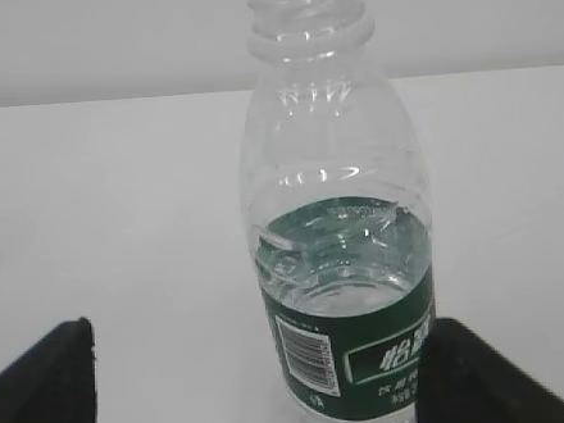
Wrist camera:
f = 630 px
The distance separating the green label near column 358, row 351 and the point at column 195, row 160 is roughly 0.265 metres.
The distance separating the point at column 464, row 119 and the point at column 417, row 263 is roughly 0.253 metres.
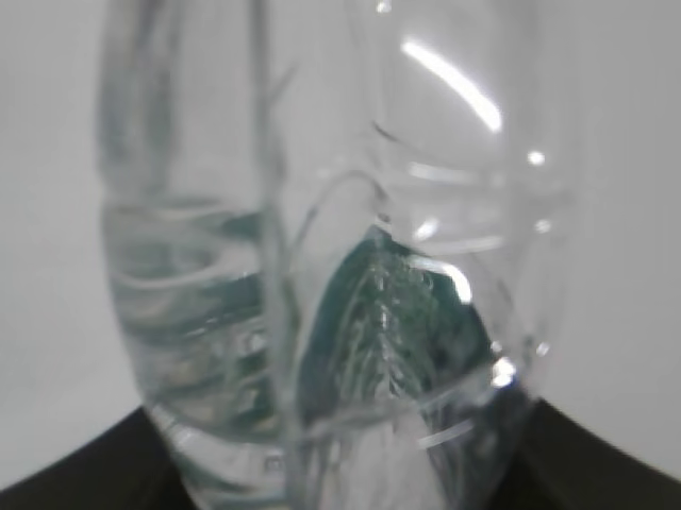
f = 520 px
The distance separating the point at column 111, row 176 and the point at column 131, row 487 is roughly 0.271 metres.
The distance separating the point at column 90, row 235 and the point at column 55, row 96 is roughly 0.076 metres.
